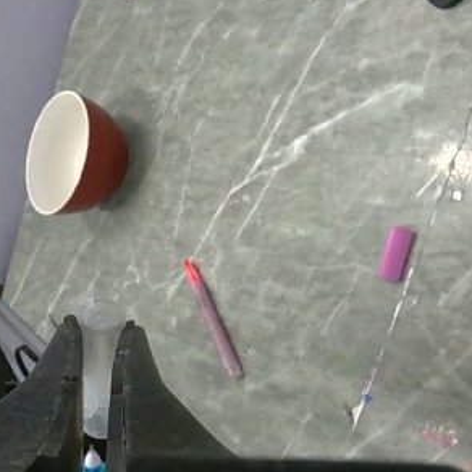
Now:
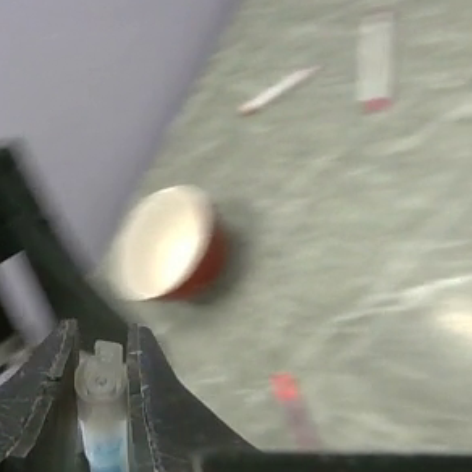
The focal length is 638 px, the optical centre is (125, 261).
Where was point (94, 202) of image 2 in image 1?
[12, 128]
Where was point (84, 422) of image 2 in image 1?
moved
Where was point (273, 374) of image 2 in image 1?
[183, 261]
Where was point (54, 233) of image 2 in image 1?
moved
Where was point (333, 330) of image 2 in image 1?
[227, 204]
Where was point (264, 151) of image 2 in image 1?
[149, 32]
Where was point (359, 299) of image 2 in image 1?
[246, 166]
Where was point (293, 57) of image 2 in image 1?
out of view
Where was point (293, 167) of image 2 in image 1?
[175, 42]
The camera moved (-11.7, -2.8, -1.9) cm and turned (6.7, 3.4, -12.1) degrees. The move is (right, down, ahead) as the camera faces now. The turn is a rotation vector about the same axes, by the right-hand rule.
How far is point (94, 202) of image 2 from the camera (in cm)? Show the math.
In image 1: (12, 128)
Lens distortion: small
Corrected for the turn = (12, 128) rotated by (-6.7, -3.4, 12.1) degrees = (-2, 178)
Shift in x = -2 - 94 = -96 px
Pixels from centre = -2 - 125 = -127 px
Depth = (focal length * move right - pixels from centre * move ahead) / shift = (638 * (-11.7) - (-127) * (-1.9)) / (-96) = (-7464.6 - 241.3) / (-96) = -7705.9 / (-96) = 80.3 cm
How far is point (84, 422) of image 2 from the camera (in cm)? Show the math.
In image 1: it moved, so can't triangulate
Depth by eye: about 13.6 cm
